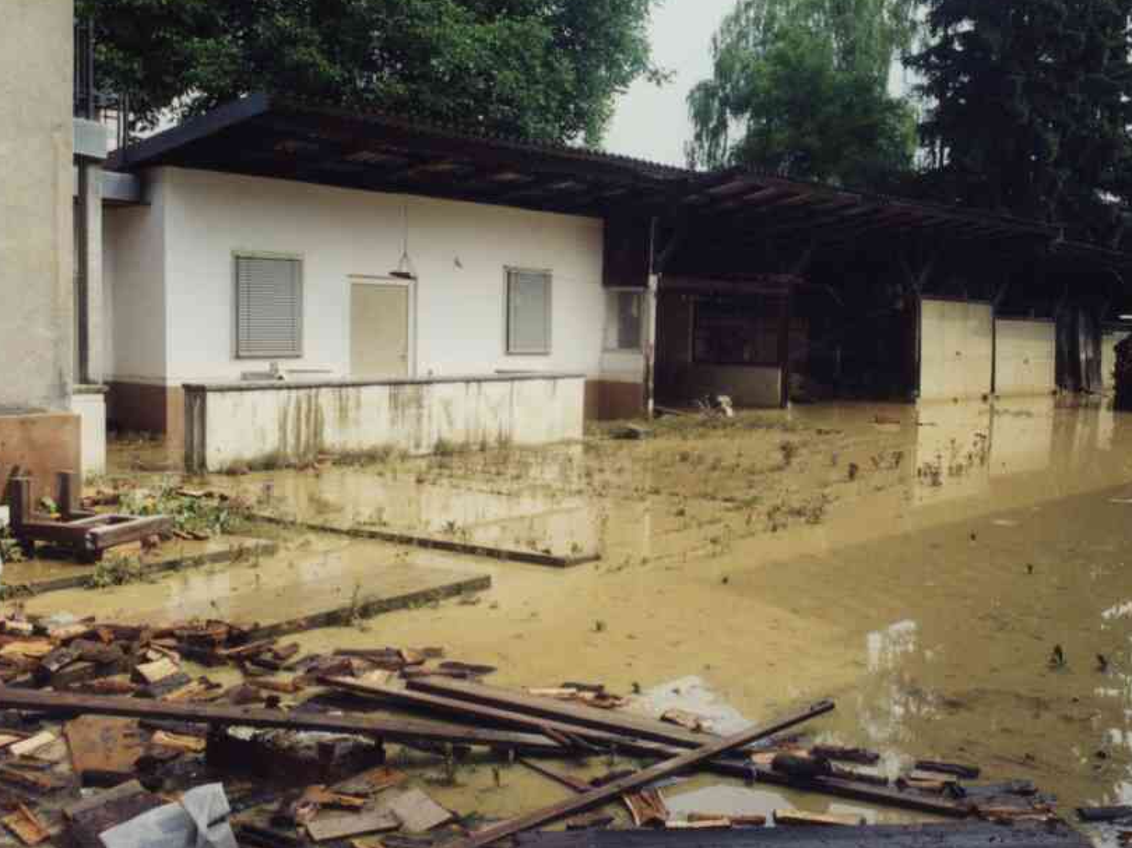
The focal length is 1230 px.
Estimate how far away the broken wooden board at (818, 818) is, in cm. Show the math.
Opposite edges: (772, 817), (863, 818)
Actual size ≈ 33.0 cm
Apparent size = √((863 − 772)² + (818 − 817)²) = 91 px
Distance from the camera = focal length × actual size ÷ apparent size = 1230 × 33.0 ÷ 91 = 446.0 cm
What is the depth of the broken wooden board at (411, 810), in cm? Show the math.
Opposite edges: (387, 791), (434, 829)
Actual size ≈ 22.0 cm
Apparent size = √((434 − 387)² + (829 − 791)²) = 60 px
Distance from the camera = focal length × actual size ÷ apparent size = 1230 × 22.0 ÷ 60 = 451.0 cm
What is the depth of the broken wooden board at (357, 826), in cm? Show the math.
Opposite edges: (305, 831), (395, 817)
Actual size ≈ 31.8 cm
Apparent size = √((395 − 305)² + (831 − 817)²) = 91 px
Distance from the camera = focal length × actual size ÷ apparent size = 1230 × 31.8 ÷ 91 = 429.8 cm
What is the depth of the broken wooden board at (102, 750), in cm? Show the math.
Opposite edges: (65, 746), (143, 746)
Actual size ≈ 31.2 cm
Apparent size = 143 − 65 = 78 px
Distance from the camera = focal length × actual size ÷ apparent size = 1230 × 31.2 ÷ 78 = 492.0 cm
